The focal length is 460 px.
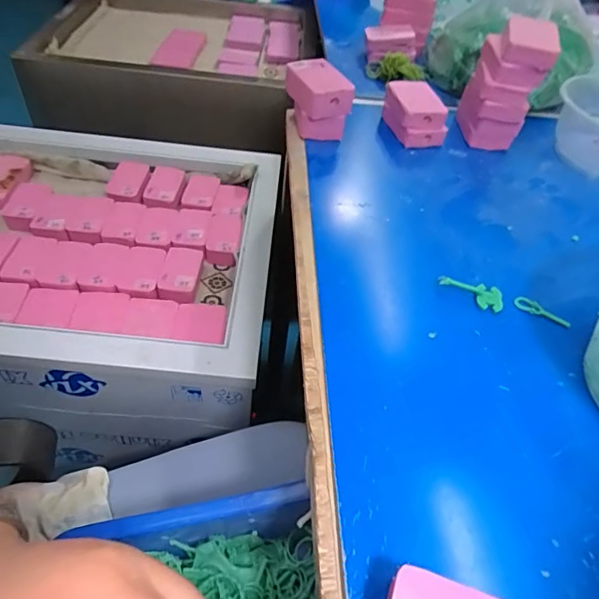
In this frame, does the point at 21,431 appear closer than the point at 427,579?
No

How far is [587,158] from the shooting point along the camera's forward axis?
1.655 ft

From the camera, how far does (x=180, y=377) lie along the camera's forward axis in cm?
46.7

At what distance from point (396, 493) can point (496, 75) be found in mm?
394

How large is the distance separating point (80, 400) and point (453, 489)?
42.0cm

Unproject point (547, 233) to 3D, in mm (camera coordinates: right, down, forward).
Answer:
(221, -60, 420)

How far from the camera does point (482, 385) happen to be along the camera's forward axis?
0.304m

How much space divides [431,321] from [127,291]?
363 mm

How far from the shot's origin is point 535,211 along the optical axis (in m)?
0.438

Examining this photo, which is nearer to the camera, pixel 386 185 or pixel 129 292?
pixel 386 185

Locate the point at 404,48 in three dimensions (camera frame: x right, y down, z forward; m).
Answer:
(0.141, -0.338, 0.616)

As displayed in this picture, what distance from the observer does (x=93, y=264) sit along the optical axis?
1.796ft

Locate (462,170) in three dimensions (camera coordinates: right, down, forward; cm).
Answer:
(16.6, -13.1, 47.2)

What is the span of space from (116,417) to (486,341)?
428 mm

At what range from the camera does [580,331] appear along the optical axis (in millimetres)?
344

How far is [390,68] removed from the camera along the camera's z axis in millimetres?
580

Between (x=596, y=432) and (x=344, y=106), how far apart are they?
35.0 cm

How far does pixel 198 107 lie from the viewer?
830mm

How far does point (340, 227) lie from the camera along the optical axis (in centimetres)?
38.0

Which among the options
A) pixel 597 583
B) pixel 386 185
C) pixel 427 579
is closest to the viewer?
pixel 427 579

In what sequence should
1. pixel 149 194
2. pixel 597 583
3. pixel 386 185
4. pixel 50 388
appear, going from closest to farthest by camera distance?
1. pixel 597 583
2. pixel 386 185
3. pixel 50 388
4. pixel 149 194

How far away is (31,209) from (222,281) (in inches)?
10.77

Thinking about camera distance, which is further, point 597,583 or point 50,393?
point 50,393
